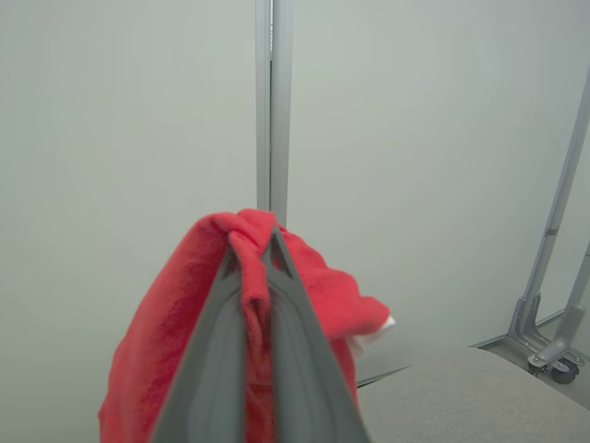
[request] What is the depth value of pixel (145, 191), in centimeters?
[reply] 51.5
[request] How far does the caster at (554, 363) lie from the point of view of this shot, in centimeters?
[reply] 96.4
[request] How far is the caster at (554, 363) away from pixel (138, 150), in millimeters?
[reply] 1283
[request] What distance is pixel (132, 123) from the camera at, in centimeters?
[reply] 47.0
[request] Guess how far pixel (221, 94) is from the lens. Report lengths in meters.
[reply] 0.512
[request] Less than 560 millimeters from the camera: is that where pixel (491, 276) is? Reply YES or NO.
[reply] NO.
